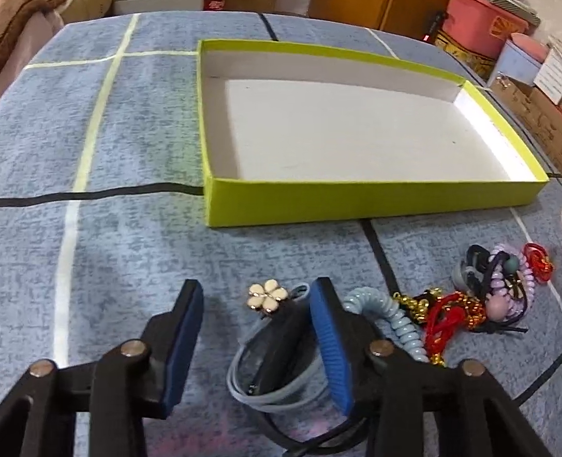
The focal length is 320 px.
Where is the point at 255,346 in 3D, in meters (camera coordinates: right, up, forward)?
(-0.010, -0.048, 0.124)

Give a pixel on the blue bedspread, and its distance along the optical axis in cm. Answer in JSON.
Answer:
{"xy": [17, 263], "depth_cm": 11.1}

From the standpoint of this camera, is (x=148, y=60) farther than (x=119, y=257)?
Yes

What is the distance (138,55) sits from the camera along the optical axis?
233mm

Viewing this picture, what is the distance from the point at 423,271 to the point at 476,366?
0.095 meters

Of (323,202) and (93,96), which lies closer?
(323,202)

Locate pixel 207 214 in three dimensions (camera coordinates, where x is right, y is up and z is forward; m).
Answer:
(-0.034, 0.006, 0.144)

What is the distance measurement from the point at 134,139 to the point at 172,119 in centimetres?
3.0

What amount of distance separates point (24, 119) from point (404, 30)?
1.195 metres

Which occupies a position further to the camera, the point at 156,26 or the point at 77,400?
the point at 156,26

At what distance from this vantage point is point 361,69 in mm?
250

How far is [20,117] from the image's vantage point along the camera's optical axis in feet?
0.539

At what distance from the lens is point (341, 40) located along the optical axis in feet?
1.052

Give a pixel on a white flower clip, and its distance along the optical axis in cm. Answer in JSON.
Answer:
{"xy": [268, 295], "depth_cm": 13.0}

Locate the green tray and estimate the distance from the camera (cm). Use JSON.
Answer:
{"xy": [363, 201], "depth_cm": 15.6}

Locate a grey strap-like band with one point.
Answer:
(267, 399)

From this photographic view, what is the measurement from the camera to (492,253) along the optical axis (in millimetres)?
167

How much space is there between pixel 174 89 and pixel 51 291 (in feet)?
0.547

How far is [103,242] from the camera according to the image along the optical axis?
0.132 meters

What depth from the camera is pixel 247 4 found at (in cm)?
125.9

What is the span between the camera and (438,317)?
0.131 metres
